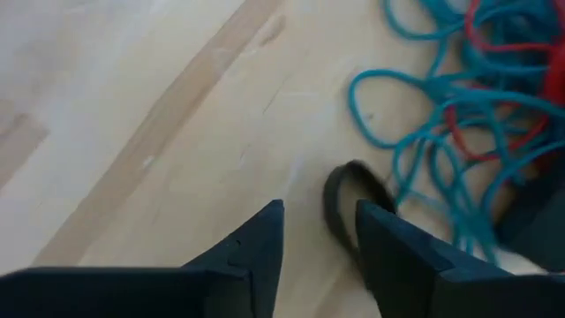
i need the depth for pixel (417, 181)
Use cm. No need to be exact.
=> 13 centimetres or so.
Tell me how far into the scene pixel (128, 261) sits, measured from the camera. Use cm. No need to be exact.
=> Roughly 12 centimetres from the viewpoint.
What's the camera depth reading for pixel (66, 102)? Use cm. No need to be exact.
=> Depth: 12 centimetres.
Tell me the distance from the viewpoint to pixel (176, 100). Use cm. No need to be exact.
=> That's 12 centimetres.
Find the distance between pixel (465, 41) and the camera. Use cm. No need to be exact.
=> 13 centimetres from the camera.
